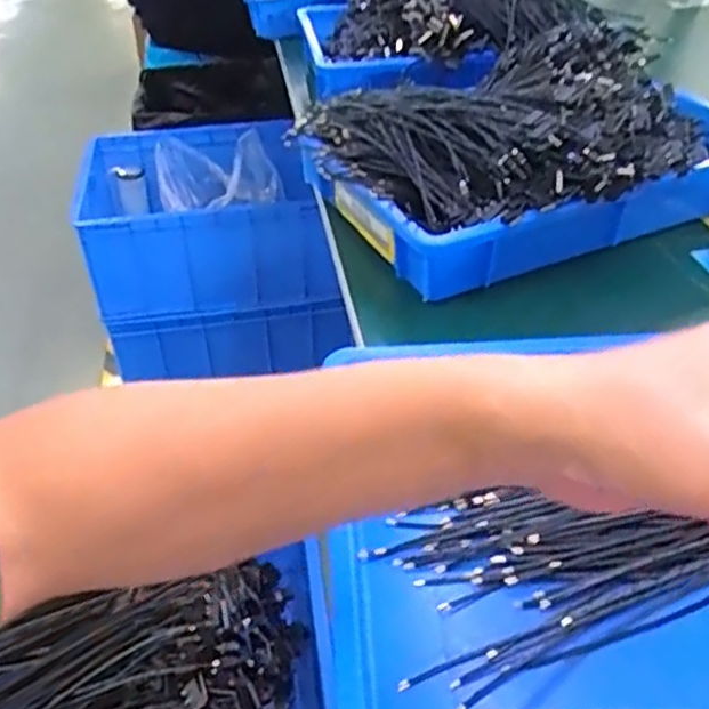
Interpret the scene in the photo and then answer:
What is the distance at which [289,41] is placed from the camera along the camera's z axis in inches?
54.60

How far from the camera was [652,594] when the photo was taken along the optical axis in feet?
1.55

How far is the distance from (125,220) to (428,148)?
2.853ft

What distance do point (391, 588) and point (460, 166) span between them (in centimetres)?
40.5

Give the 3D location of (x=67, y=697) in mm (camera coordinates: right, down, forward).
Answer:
(-221, 263, 606)

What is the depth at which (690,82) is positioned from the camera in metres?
1.35

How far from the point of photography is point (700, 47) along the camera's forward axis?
4.371ft

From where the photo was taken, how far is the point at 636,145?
0.71m

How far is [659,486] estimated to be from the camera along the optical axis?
0.875ft

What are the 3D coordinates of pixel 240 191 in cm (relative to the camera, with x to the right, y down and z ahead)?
(-25.0, -35.7, 166.3)

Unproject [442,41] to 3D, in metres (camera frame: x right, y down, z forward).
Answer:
(0.117, -0.415, 1.005)

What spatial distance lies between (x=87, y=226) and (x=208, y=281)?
248mm

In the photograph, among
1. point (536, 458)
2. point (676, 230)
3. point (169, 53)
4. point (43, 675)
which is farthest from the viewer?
point (169, 53)

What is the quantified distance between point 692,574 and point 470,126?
443 mm

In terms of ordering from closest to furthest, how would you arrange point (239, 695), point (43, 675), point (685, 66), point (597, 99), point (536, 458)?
point (536, 458), point (239, 695), point (43, 675), point (597, 99), point (685, 66)

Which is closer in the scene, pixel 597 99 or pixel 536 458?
pixel 536 458

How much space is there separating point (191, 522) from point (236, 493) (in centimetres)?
2.4

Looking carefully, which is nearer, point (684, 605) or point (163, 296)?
point (684, 605)

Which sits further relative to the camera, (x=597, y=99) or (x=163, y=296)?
(x=163, y=296)

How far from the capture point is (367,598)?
47.4 cm

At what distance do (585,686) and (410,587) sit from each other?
0.11 metres

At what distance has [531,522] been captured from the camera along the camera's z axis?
1.669 ft

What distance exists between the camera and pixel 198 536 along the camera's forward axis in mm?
307
